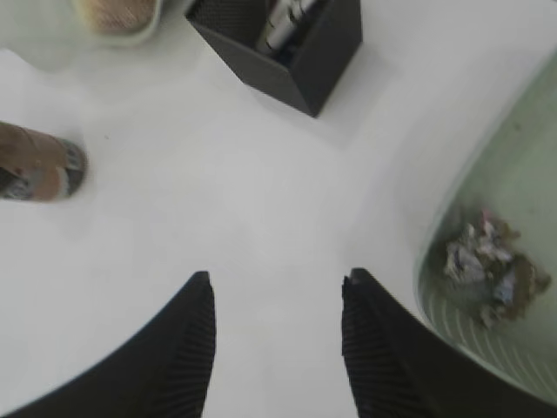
Relative to the gripper, is the basket at (486, 217) on the left?
[a] No [b] Yes
Answer:
a
Tell me how much farther the gripper must advance to line up with the basket at (486, 217).
[a] 242 millimeters [b] 140 millimeters [c] 419 millimeters [d] 81 millimeters
Answer:
b
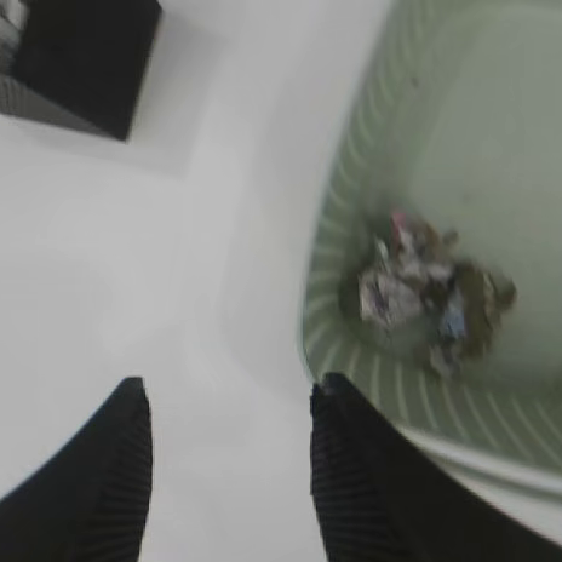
Relative to the gripper, is the paper scraps at (424, 297) on the left?
[a] Yes [b] No
Answer:
b
Tell me how much farther the gripper must advance to line up with the paper scraps at (424, 297).
[a] 36 millimeters [b] 254 millimeters [c] 69 millimeters [d] 132 millimeters
Answer:
d
